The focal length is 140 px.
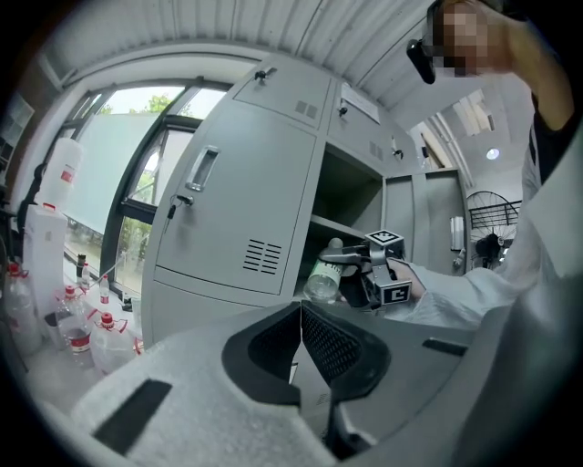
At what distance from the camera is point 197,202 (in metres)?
0.23

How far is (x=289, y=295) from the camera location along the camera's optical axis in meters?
0.28

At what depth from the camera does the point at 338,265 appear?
0.904 ft

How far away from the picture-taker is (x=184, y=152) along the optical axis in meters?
0.23

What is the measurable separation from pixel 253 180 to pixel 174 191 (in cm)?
16.5

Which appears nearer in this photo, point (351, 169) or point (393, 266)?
point (393, 266)

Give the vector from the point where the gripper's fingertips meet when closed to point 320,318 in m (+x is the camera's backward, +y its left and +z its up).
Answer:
(0.027, -0.009, -0.004)

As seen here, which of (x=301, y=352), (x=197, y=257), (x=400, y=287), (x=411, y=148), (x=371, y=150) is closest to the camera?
(x=400, y=287)

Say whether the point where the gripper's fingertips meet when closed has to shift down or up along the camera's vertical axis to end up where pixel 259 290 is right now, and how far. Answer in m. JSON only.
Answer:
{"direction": "down", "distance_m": 0.061}

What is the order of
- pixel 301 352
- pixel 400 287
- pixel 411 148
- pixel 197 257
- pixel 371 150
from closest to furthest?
pixel 400 287 < pixel 197 257 < pixel 301 352 < pixel 371 150 < pixel 411 148

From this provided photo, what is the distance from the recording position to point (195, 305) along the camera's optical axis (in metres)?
0.21

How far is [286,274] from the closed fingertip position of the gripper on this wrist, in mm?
175

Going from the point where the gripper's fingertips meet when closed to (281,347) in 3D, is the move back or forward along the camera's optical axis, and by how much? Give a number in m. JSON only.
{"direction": "back", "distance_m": 0.033}

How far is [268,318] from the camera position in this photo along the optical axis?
0.260ft

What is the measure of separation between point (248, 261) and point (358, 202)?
49.8 cm

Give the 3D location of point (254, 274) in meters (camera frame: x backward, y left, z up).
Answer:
(-0.259, 0.080, -0.081)

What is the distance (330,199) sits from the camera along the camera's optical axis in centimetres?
71.3

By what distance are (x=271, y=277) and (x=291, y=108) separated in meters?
0.46

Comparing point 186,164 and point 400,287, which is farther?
point 186,164

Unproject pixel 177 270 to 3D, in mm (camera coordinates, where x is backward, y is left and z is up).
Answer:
(-210, 223, -71)

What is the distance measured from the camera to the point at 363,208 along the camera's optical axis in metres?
0.52

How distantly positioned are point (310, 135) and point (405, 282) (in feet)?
1.33

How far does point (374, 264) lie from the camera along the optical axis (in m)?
0.23

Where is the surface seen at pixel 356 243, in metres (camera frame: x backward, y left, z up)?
(-0.497, -0.234, -0.038)

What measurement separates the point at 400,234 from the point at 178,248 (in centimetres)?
54.7

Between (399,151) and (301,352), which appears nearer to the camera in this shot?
(301,352)

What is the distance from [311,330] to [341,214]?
608 millimetres
